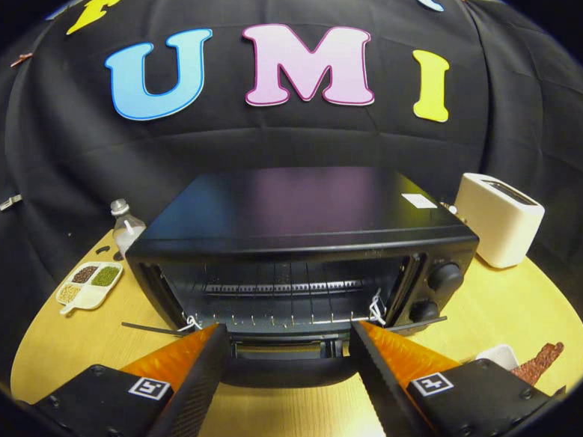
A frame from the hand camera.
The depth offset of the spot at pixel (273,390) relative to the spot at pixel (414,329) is -43 mm.
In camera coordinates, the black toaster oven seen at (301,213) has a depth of 225 mm.
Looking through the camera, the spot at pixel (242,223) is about 213 mm away.
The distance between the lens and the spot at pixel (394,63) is 530 mm.
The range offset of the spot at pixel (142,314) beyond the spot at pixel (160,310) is 97 mm.
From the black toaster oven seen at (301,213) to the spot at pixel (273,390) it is 233 mm.
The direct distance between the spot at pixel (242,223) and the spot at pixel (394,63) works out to 705 mm.
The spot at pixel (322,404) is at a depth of 194 mm.
